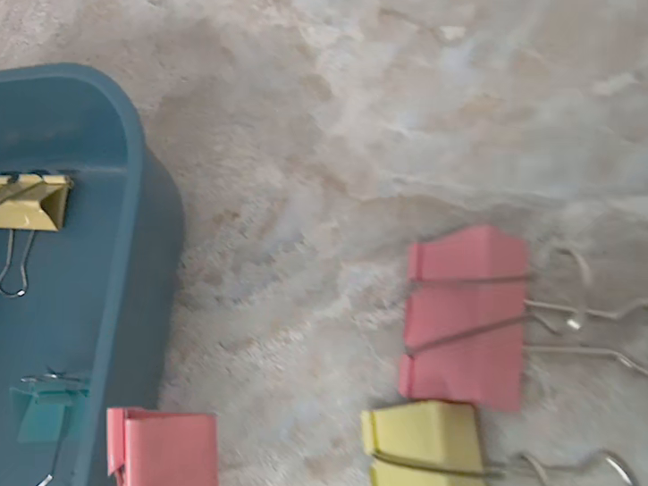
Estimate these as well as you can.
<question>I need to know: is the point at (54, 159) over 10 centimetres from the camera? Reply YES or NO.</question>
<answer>YES</answer>
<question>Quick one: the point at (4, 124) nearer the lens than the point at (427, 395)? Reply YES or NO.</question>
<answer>NO</answer>
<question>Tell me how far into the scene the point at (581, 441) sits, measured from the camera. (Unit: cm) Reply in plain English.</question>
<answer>21.2 centimetres, roughly.</answer>
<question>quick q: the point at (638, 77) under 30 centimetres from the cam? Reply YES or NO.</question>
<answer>YES</answer>
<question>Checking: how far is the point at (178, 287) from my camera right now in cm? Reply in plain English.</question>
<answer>Its depth is about 25.2 centimetres.</answer>
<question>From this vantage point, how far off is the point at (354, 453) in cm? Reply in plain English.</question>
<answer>The camera is 22.2 centimetres from the point at (354, 453).</answer>
